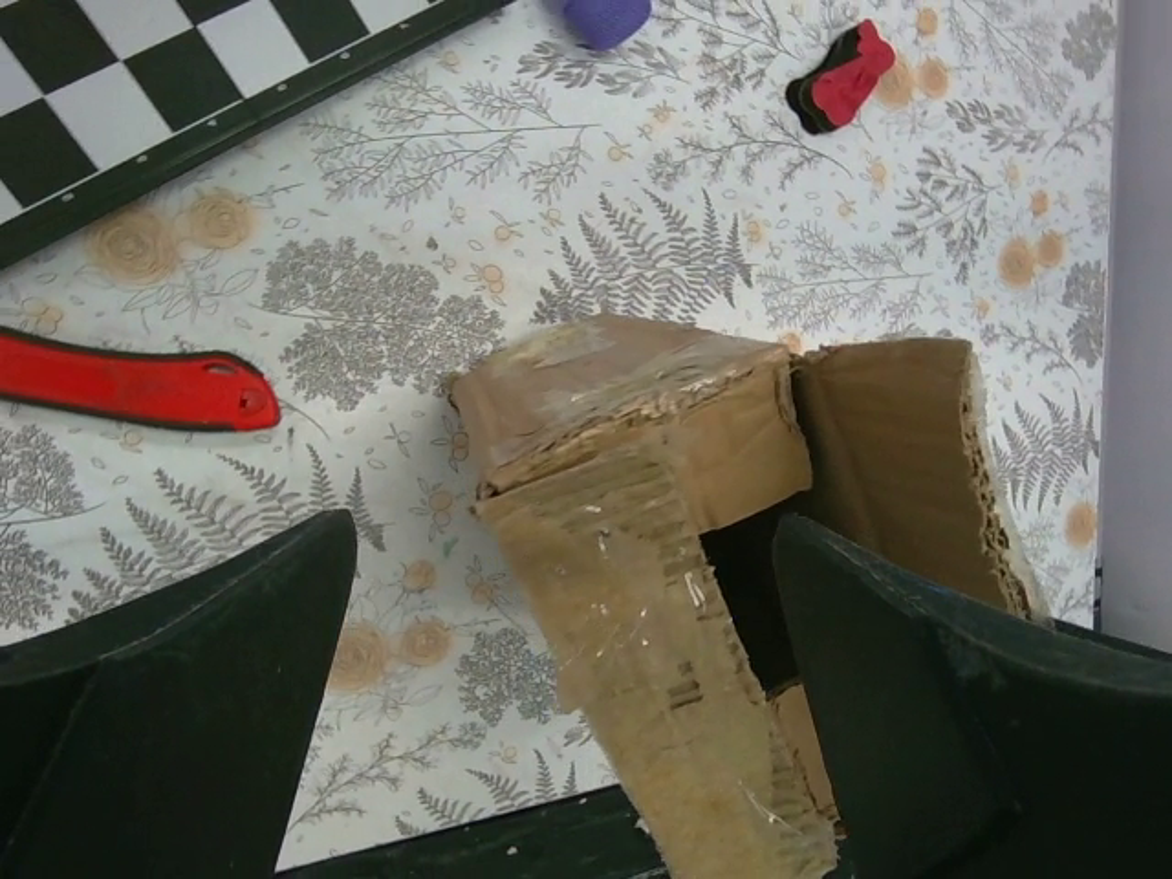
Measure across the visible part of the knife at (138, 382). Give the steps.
Actual span ≈ 3.2 cm
Endpoints: (134, 421), (142, 353)
Span in the image = √((142 - 134)² + (421 - 353)²) = 68 px
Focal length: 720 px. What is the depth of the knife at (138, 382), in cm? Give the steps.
Depth = focal length · actual span / span in the image = 720 · 3.2 / 68 = 33.9 cm
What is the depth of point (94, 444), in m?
0.342
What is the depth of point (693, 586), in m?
0.204
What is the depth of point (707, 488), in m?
0.216
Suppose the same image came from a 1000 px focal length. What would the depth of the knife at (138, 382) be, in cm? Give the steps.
Depth = focal length · actual span / span in the image = 1000 · 3.2 / 68 = 47.1 cm
